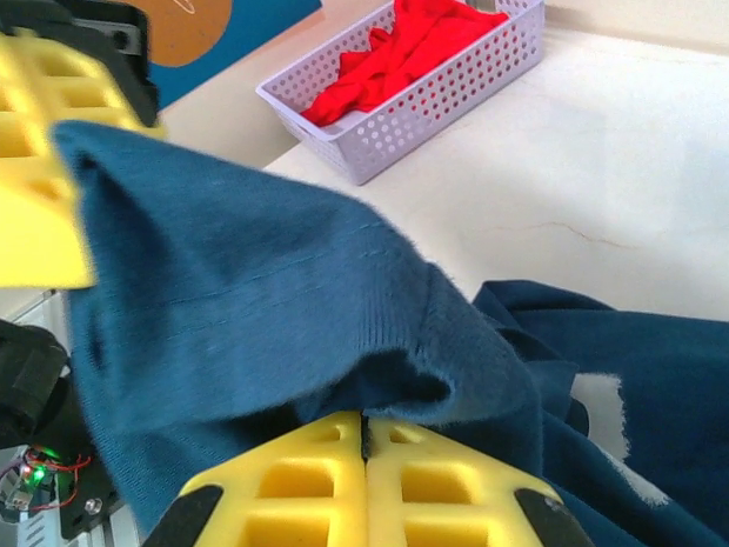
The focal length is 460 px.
Query: how far is the spot at (25,132) from the spot at (58,204) in real life
a) 34 millimetres
b) 21 millimetres
Result: b
Query: Depth estimate for the spot at (19,335), please.
a) 383 millimetres
b) 131 millimetres
c) 187 millimetres
d) 268 millimetres
Result: a
Query: Report the depth value at the spot at (71,504).
a) 411 millimetres
b) 1243 millimetres
c) 715 millimetres
Result: a
Query: For the spot at (125,32) and the spot at (58,204), which is farther from the camera?
a) the spot at (125,32)
b) the spot at (58,204)
Result: a
Query: checking depth order, the spot at (111,115) or the spot at (687,320) nearer the camera?
a) the spot at (687,320)
b) the spot at (111,115)
Result: b
Query: what is distance of the spot at (25,132) to the camera
a) 142 millimetres
b) 64 millimetres
c) 95 millimetres
Result: c
Query: I need the actual distance from the spot at (687,320) to the spot at (111,115), not the on-screen one.
a) 172 millimetres
b) 358 millimetres
Result: b
Query: Between the spot at (125,32) and the spot at (19,335), how far is it?
a) 195 millimetres
b) 336 millimetres
Result: b
